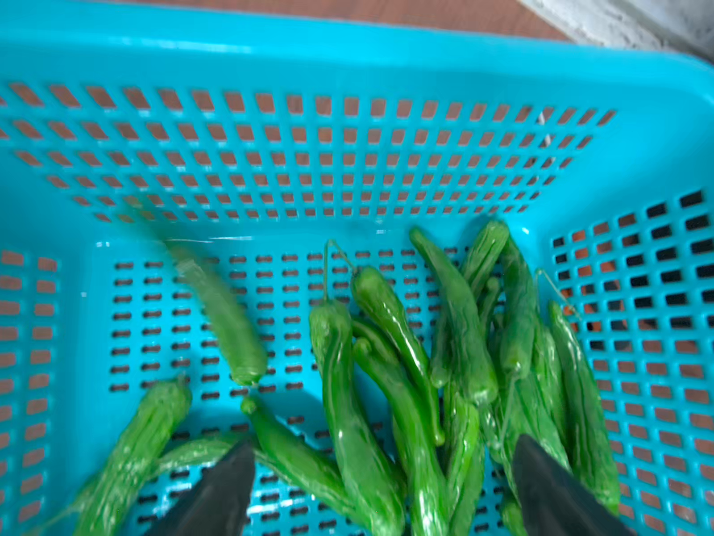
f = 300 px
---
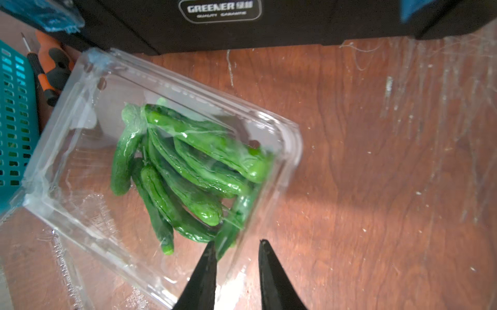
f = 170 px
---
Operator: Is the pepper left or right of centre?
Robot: left
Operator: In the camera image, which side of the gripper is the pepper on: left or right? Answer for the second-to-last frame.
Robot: right
